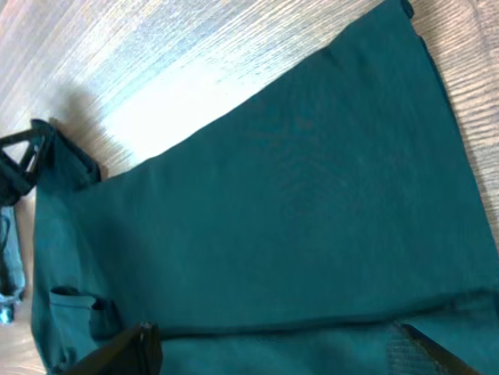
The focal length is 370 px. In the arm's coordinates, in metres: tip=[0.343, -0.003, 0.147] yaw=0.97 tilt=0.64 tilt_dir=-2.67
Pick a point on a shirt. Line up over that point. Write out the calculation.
Shirt: at (277, 195)
Spot straight below the gripper: (416, 231)
Error right in the picture ≈ -0.102 m
Error up in the picture ≈ 0.015 m
Picture right, in the arm's axes = (cos(yaw), sin(yaw)) = (cos(0.97), sin(0.97)) = (0.565, 0.825)
Picture up, in the arm's axes = (-sin(yaw), cos(yaw)) = (-0.825, 0.565)
Move = error right × picture right + error up × picture up = -0.102 × (0.565, 0.825) + 0.015 × (-0.825, 0.565) = (-0.070, -0.076) m
New position = tip + move = (0.343, -0.003) + (-0.070, -0.076) = (0.273, -0.079) m
Distance to move = √((-0.070)² + (-0.076)²) = 0.103 m
Already lined up (within 0.02 m)? 0.103 ≥ 0.02, so no
